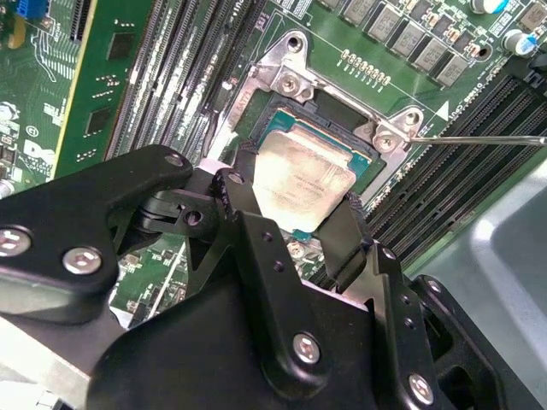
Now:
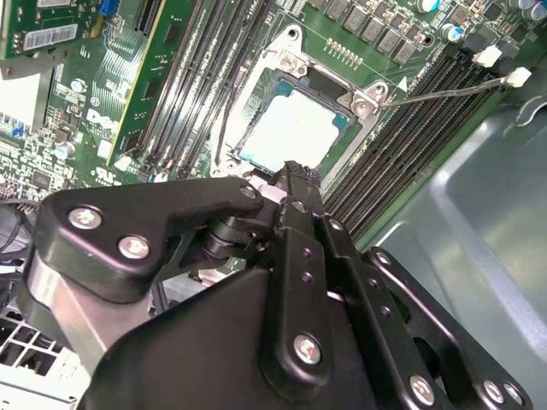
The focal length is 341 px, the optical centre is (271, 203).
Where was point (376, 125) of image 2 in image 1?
[404, 162]
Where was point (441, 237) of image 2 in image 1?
[491, 315]
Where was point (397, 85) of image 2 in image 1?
[436, 113]
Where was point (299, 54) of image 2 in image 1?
[303, 71]
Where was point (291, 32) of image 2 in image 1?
[293, 41]
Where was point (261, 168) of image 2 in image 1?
hidden
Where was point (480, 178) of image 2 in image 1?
[546, 239]
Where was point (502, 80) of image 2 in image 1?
out of view
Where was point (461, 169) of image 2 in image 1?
[515, 219]
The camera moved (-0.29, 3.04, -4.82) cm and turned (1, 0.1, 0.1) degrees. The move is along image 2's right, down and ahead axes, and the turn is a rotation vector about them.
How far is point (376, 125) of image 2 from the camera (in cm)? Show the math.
Match in image 1: (404, 162)
Lens distortion: small
Without the rotation = (404, 162) rotated by (-1, -0.1, -0.1) degrees = (403, 168)
Disparity in y = 168 - 125 = 43 px
Pixels from centre = 168 - 203 = -35 px
Depth = (focal length · move down - pixels from centre · move ahead) / disparity = (341 · 3.04 - (-35) · (-4.82)) / 43 = (1036.64 - 168.7) / 43 = 867.94 / 43 = 20.2 cm
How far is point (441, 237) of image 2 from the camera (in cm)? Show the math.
Match in image 1: (491, 315)
Lens distortion: small
Without the rotation = (491, 315) rotated by (-1, -0.1, -0.1) degrees = (492, 321)
Disparity in y = 321 - 237 = 84 px
Pixels from centre = 321 - 203 = 118 px
Depth = (focal length · move down - pixels from centre · move ahead) / disparity = (341 · 3.04 - 118 · (-4.82)) / 84 = (1036.64 - (-568.76)) / 84 = 1605.4 / 84 = 19.1 cm
